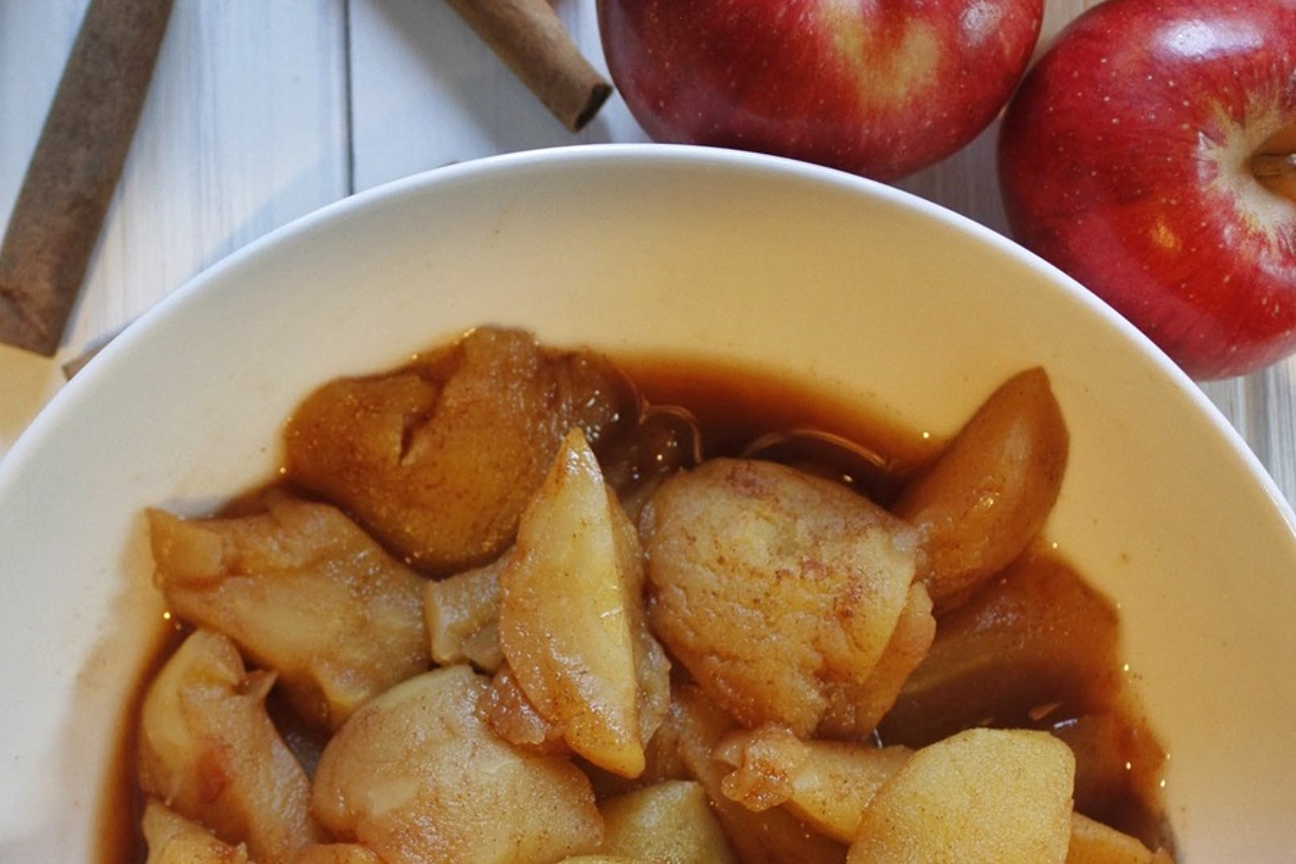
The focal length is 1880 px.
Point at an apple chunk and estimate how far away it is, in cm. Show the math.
Pixel: (579, 614)
Opposite edges: (568, 435), (602, 766)
Apparent span = √((602 - 568)² + (766 - 435)²) = 333 px
Physical span ≈ 5.6 cm
Distance from the camera = focal length × physical span / apparent span = 1880 × 5.6 / 333 = 31.6 cm
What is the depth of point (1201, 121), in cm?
33.2
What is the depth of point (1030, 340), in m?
0.328
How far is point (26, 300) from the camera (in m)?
0.357
